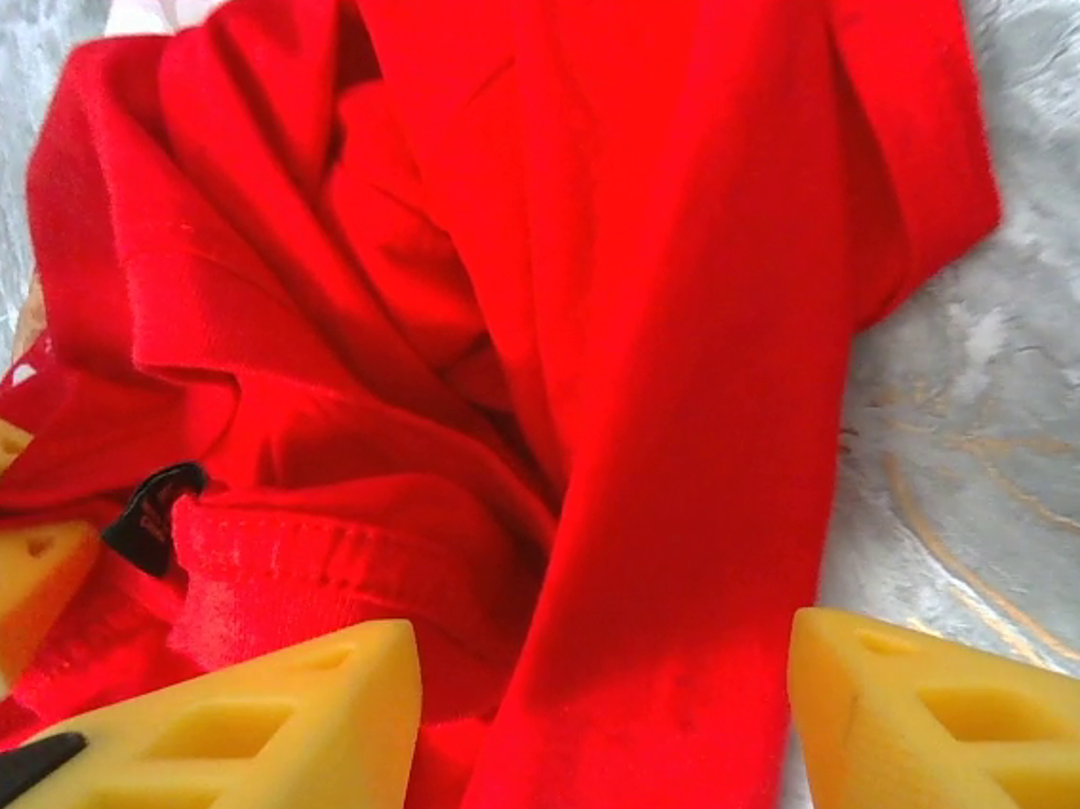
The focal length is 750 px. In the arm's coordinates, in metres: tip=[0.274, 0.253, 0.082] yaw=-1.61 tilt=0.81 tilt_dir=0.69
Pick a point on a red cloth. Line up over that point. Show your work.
Red cloth: pixel (492, 248)
Spot straight below the gripper: (754, 593)
Error right in the picture ≈ -0.038 m
Error up in the picture ≈ 0.064 m
Picture right, in the arm's axes = (cos(yaw), sin(yaw)) = (cos(-1.61), sin(-1.61)) = (-0.039, -0.999)
Picture up, in the arm's axes = (-sin(yaw), cos(yaw)) = (0.999, -0.039)
Move = error right * picture right + error up * picture up = -0.038 * (-0.039, -0.999) + 0.064 * (0.999, -0.039) = (0.065, 0.035) m
Target = tip + move = (0.274, 0.253) + (0.065, 0.035) = (0.339, 0.288) m
Length of the move = sqrt(0.065^2 + 0.035^2) = 0.074 m
Lined up before the move (within 0.02 m)? 0.074 >= 0.02, so no
